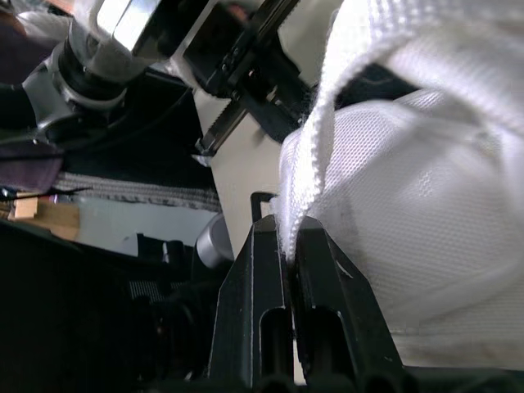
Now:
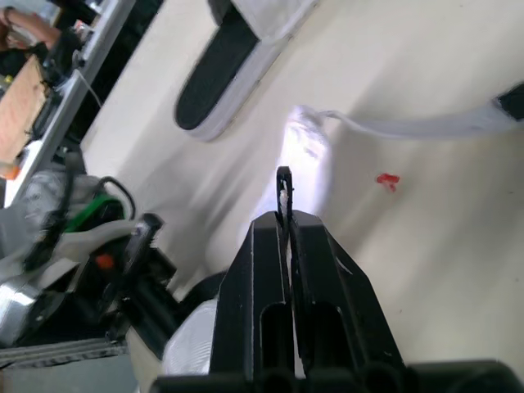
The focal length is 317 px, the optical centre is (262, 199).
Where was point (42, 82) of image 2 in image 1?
out of view
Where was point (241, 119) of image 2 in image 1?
out of view
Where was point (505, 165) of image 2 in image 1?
out of view
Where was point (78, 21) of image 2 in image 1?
out of view
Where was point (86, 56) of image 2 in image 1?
out of view
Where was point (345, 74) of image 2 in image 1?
out of view
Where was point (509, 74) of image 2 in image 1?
out of view
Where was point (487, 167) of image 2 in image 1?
out of view
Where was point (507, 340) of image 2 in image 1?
out of view
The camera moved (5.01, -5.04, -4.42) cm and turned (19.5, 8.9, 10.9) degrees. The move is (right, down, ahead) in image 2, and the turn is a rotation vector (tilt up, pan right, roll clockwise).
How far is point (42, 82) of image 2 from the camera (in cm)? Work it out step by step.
Match in image 1: out of view, so can't triangulate
Estimated depth ~ 114.8 cm
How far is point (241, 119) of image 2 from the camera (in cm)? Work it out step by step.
Match in image 1: out of view, so can't triangulate
Estimated depth ~ 26.3 cm
